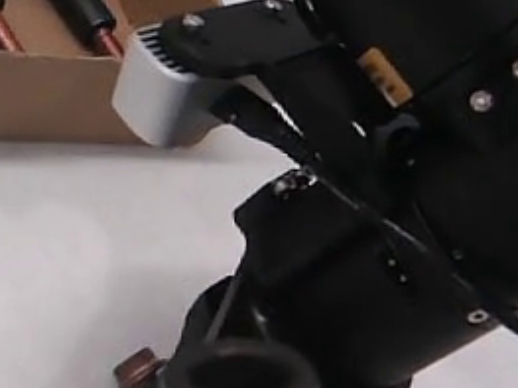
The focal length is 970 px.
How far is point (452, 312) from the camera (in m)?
0.236
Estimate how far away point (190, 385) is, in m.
0.105
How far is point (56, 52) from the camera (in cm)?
41.8
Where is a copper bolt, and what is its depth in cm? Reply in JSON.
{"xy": [134, 373], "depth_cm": 32.8}
